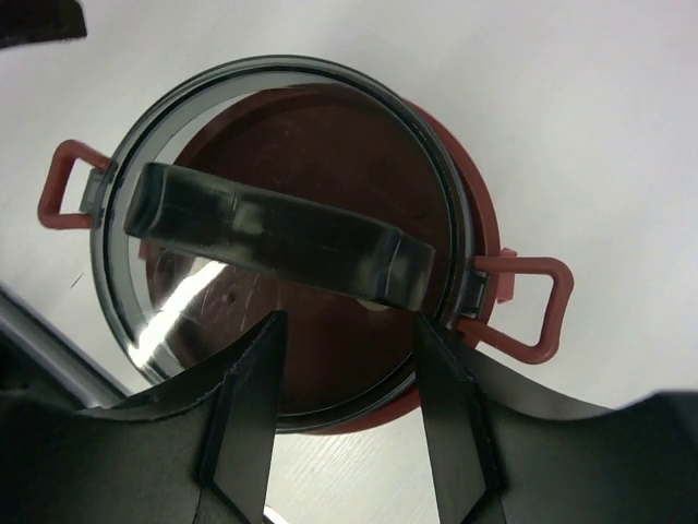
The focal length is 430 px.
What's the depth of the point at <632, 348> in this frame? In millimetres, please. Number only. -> 323
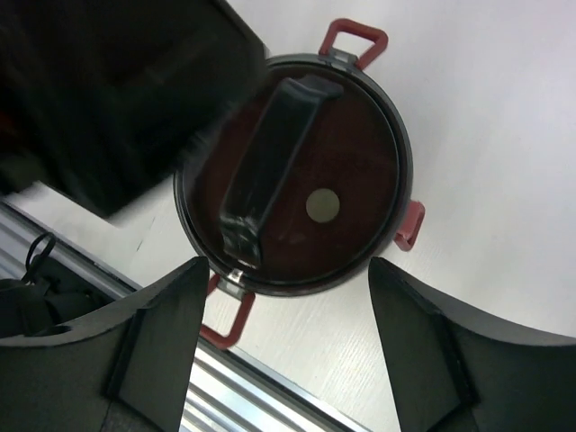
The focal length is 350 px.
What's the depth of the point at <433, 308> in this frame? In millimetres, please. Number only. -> 90
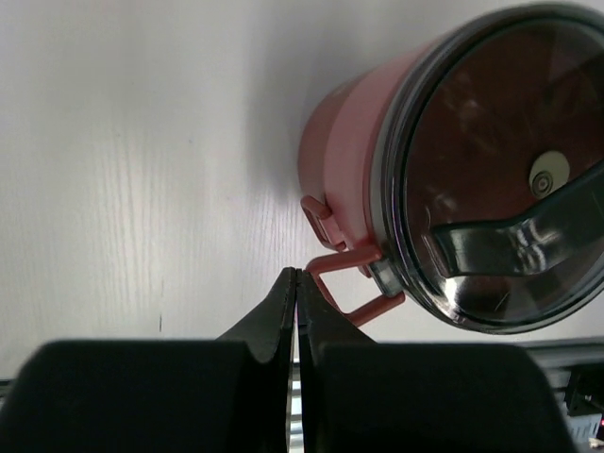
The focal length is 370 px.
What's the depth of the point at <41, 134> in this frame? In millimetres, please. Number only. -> 265
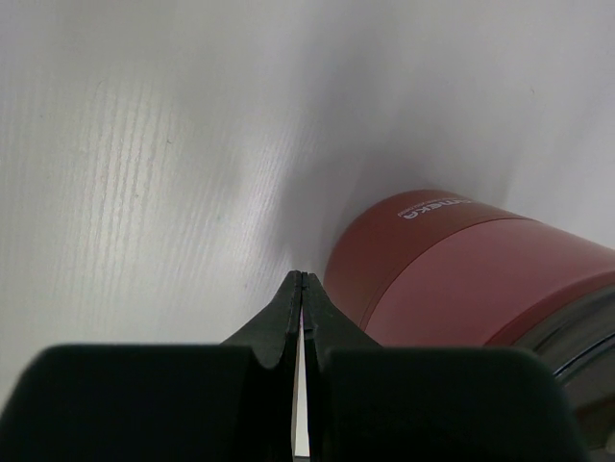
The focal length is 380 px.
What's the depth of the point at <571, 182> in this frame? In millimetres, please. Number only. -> 308
